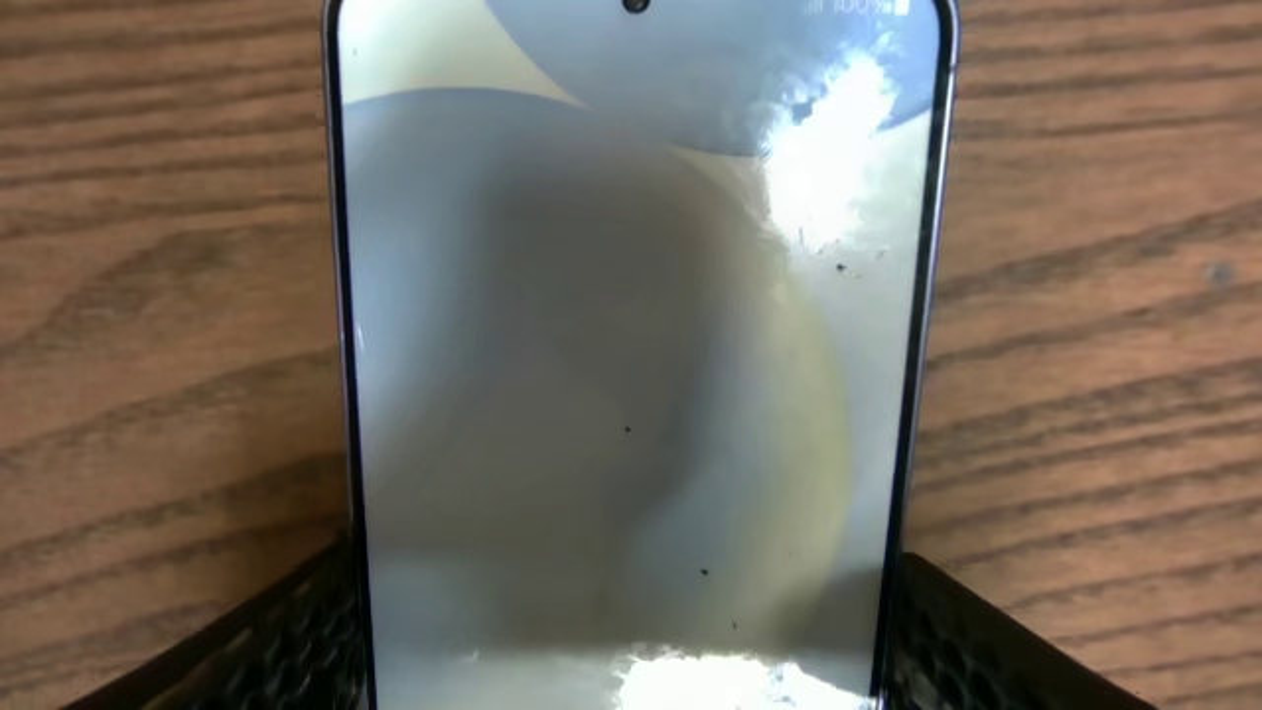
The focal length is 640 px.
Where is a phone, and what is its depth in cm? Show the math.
Pixel: (631, 336)
Endpoints: (344, 355), (923, 355)
Size in pixels = 923 - 344 = 579 px
Real size ≈ 7.7 cm
Distance from the camera = focal length * real size / size in pixels = 640 * 7.7 / 579 = 8.5 cm
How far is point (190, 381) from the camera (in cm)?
9.4
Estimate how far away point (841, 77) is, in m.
0.078
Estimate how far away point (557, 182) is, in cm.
7.9
